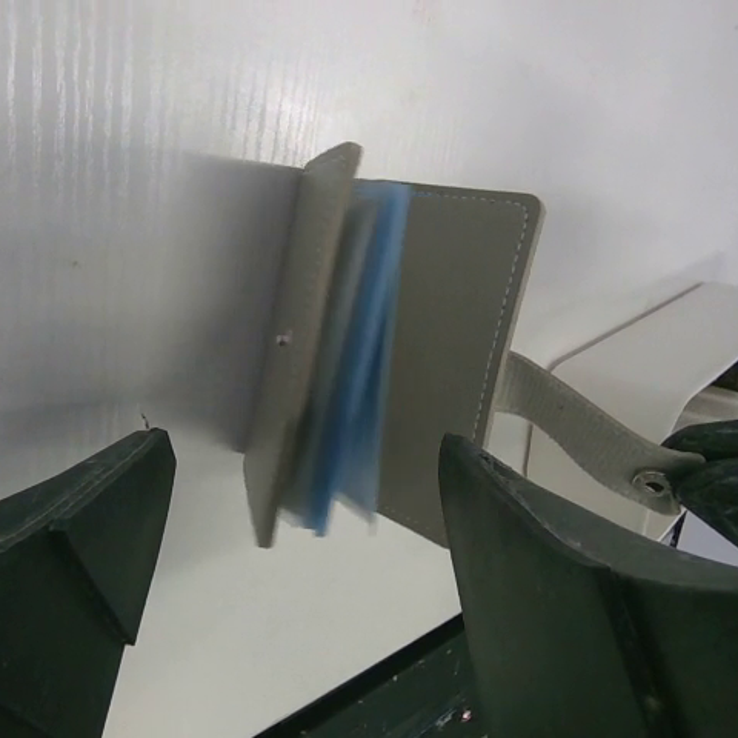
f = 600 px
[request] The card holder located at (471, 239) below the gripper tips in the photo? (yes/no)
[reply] No.
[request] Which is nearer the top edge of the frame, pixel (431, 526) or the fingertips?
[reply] The fingertips.
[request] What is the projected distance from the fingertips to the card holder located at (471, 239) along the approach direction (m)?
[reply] 0.046 m.
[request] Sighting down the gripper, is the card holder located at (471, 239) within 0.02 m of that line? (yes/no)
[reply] No.
